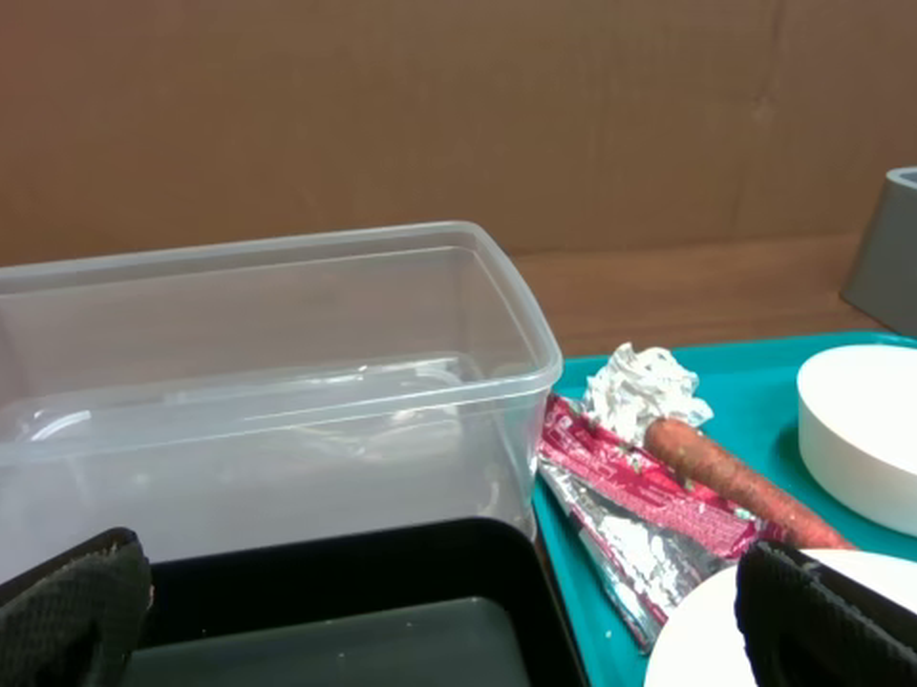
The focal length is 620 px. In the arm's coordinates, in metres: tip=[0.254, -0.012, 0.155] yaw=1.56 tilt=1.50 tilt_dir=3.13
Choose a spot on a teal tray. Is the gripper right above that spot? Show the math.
Teal tray: at (746, 371)
Going straight down, the gripper lands: below the image
Offset right in the image ≈ 0.204 m
Offset up in the image ≈ 0.296 m
Image right, in the arm's axes = (cos(yaw), sin(yaw)) = (cos(1.56), sin(1.56)) = (0.011, 1.000)
Image up, in the arm's axes = (-sin(yaw), cos(yaw)) = (-1.000, 0.011)
Move = offset right * image right + offset up * image up = 0.204 * (0.011, 1.000) + 0.296 * (-1.000, 0.011) = (-0.294, 0.207) m
Goal = tip + move = (0.254, -0.012) + (-0.294, 0.207) = (-0.040, 0.195) m
Length of the move = sqrt((-0.294)^2 + 0.207^2) = 0.360 m
Lined up (within 0.02 m)? 0.360 >= 0.02, so no
